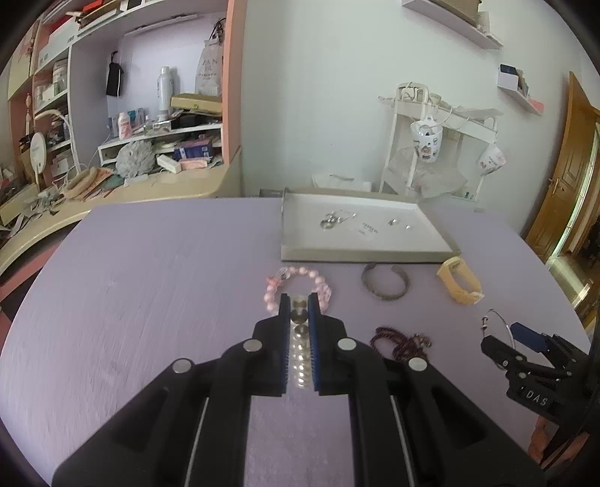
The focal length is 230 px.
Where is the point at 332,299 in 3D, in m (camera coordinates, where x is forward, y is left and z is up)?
(0.267, -0.039, -0.065)

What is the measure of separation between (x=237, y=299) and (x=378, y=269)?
0.639ft

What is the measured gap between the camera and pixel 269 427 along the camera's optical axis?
14.8cm

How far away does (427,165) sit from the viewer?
640mm

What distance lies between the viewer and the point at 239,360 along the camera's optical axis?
0.225ft

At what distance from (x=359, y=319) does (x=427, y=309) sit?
100mm

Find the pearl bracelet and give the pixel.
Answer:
(299, 360)

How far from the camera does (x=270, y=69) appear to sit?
0.647 metres

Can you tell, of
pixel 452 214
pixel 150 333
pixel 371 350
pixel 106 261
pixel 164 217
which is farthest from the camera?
pixel 452 214

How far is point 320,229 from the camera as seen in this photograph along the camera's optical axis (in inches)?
14.90

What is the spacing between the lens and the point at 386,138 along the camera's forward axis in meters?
0.841

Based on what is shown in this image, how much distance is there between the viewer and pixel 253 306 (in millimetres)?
250

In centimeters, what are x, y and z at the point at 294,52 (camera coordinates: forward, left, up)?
(60.9, 1.7, 68.6)

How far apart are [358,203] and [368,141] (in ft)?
1.788

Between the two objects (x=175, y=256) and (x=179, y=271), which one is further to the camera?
(x=175, y=256)

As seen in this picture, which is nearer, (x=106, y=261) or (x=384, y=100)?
(x=106, y=261)

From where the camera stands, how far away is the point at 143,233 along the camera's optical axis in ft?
1.103

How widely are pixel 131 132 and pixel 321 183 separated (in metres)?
0.762
